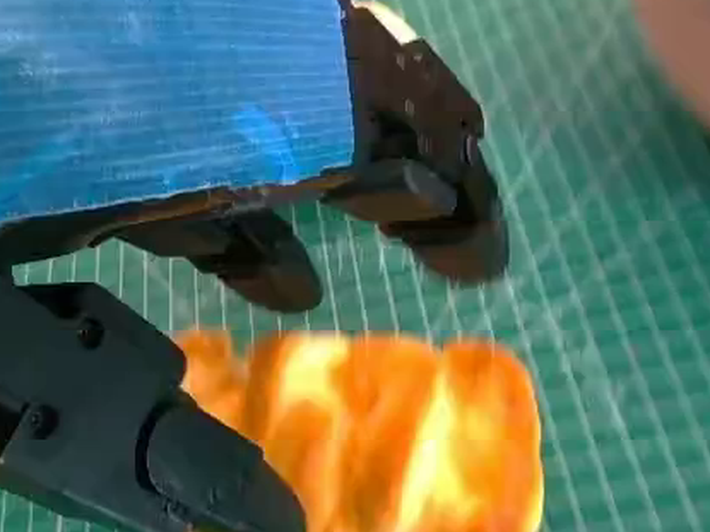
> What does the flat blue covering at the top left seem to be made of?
Plastic film or tape
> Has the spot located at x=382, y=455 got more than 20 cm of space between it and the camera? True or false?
False
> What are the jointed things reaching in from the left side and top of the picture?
Robot gripper fingers
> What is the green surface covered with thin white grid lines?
A cutting mat
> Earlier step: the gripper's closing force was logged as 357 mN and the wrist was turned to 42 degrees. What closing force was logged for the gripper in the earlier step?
The logged closing force was 357 mN.
